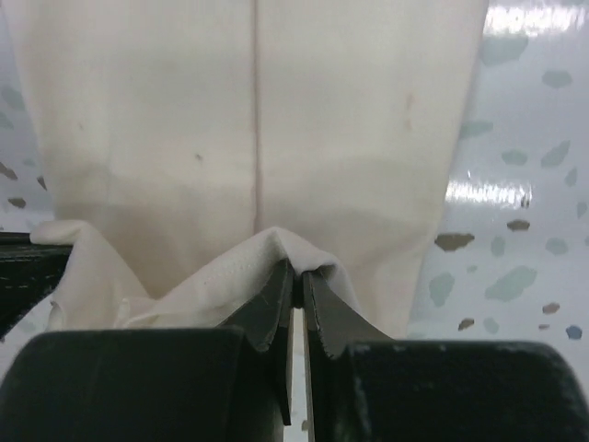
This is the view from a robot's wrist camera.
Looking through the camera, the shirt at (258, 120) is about 18.3 cm away.
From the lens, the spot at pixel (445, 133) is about 17.0 cm away.
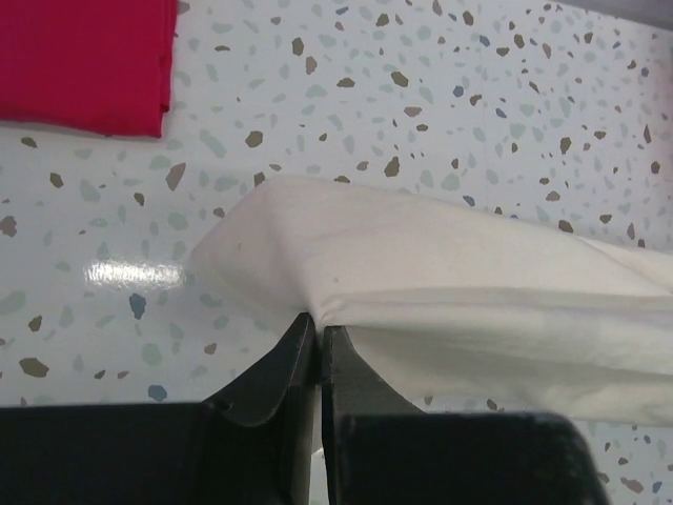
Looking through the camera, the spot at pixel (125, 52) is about 34.7 cm away.
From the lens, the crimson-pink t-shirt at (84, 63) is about 33.7 cm away.
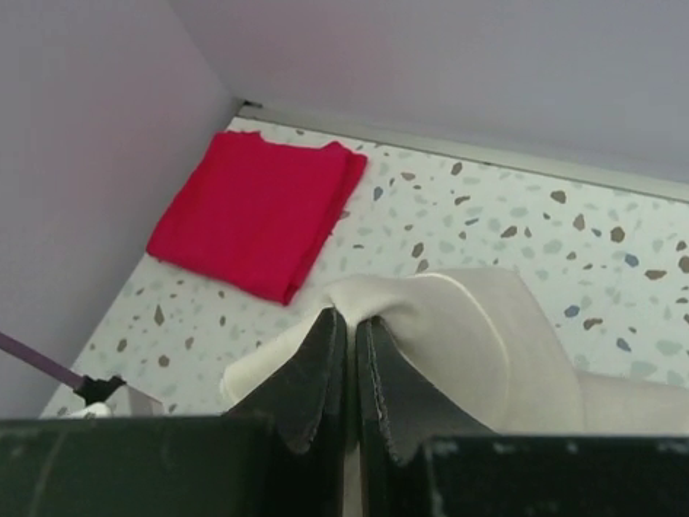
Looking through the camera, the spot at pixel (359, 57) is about 67.5 cm away.
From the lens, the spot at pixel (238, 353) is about 68.3 cm away.
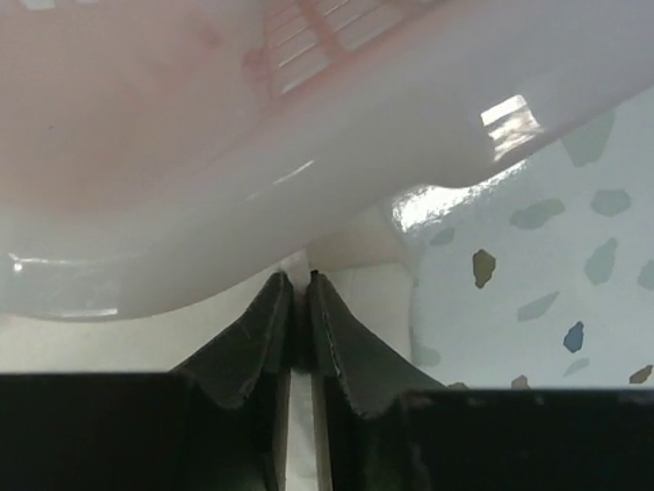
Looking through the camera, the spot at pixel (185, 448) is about 4.3 cm away.
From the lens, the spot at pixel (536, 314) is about 18.0 cm away.
